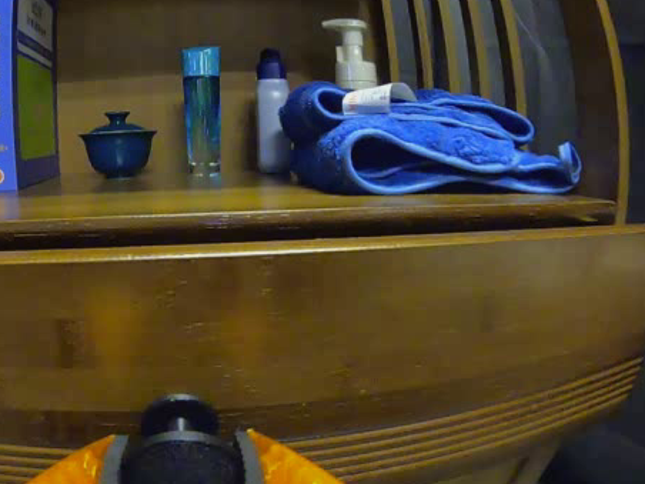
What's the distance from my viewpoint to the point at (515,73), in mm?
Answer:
322 mm
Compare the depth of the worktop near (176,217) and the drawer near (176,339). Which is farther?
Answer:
the worktop
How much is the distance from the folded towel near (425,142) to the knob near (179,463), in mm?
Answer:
221 mm
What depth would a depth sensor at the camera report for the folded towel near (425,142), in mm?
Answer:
257 mm
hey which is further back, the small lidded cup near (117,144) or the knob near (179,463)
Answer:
the small lidded cup
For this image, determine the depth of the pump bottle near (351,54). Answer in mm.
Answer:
448 mm
